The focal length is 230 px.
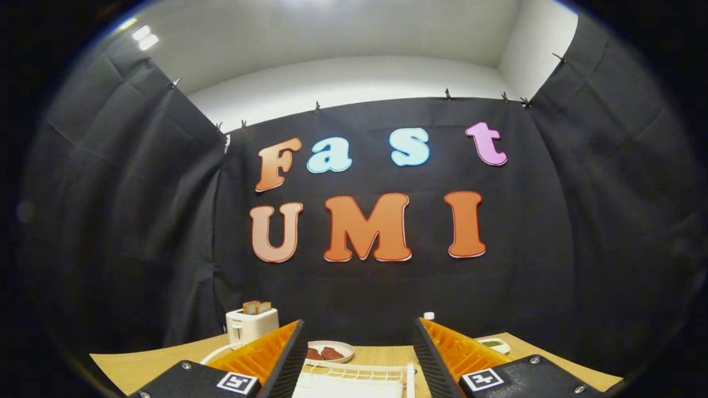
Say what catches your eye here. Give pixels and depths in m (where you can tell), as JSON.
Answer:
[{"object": "table", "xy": [165, 364]}, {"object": "wire dish rack", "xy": [358, 397]}, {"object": "boxy toaster", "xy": [251, 323], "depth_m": 0.546}]

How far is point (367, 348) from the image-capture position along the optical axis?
646 mm

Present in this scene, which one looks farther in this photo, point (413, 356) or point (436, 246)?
point (436, 246)

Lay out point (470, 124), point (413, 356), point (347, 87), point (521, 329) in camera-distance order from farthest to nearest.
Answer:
point (347, 87) → point (470, 124) → point (521, 329) → point (413, 356)

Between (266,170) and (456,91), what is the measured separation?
52.26 inches

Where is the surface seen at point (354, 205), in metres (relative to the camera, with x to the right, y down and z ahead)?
(0.001, 0.032, 0.970)

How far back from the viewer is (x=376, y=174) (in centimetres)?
100.6

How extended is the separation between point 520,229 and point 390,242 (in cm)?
54.4

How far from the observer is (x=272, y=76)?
1696 millimetres

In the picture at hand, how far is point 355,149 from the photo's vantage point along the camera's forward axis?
1.083 metres

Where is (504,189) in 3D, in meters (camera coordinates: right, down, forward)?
(0.633, -0.067, 0.847)

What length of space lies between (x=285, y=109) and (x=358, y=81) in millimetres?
553

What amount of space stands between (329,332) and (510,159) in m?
1.166

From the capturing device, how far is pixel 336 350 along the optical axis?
614mm

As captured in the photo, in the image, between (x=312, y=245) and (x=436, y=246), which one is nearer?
(x=436, y=246)

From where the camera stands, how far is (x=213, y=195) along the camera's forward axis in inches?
45.11

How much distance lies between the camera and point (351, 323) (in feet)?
2.545

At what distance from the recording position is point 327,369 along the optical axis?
0.467m
